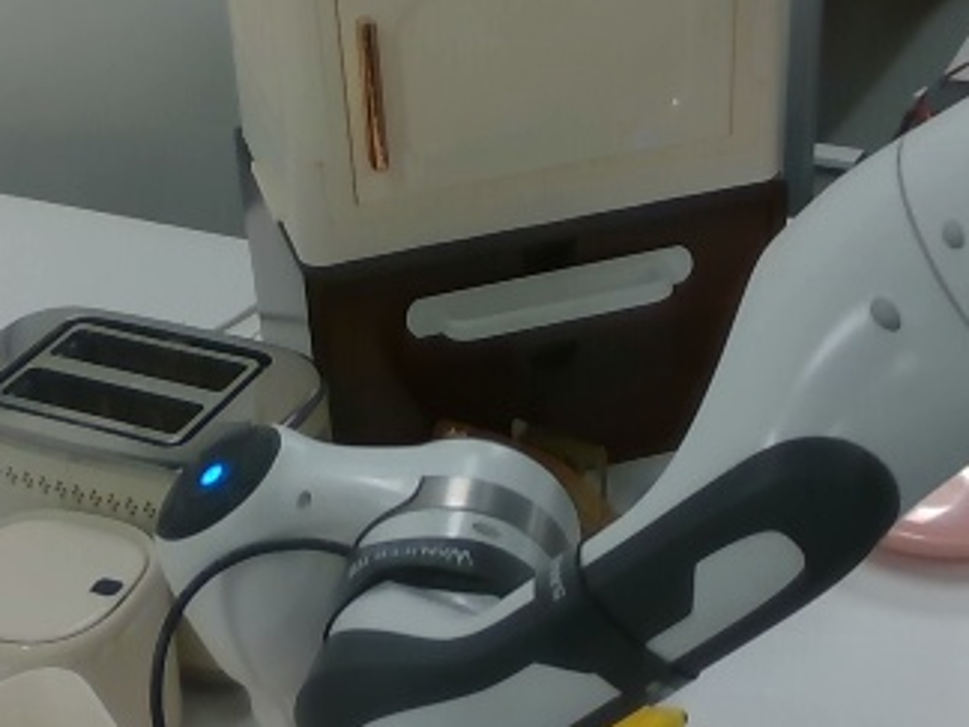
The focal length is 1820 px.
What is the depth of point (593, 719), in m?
0.67
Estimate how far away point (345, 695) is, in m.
0.69
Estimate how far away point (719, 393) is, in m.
0.64
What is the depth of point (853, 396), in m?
0.61
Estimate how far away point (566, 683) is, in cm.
65.9
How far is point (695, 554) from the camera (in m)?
0.62
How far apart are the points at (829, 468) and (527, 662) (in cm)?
13.1
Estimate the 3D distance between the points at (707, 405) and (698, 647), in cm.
8.6
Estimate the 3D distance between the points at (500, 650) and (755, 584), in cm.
9.5
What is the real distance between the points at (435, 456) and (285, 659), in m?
0.11
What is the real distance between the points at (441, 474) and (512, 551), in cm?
5.0
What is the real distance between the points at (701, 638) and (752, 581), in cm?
3.1
